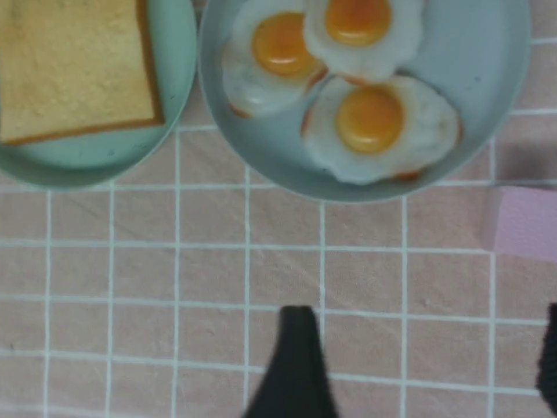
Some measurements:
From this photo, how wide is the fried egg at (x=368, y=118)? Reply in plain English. Probably around 2 inches.
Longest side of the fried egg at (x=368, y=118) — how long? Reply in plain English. Looks like 4 inches.
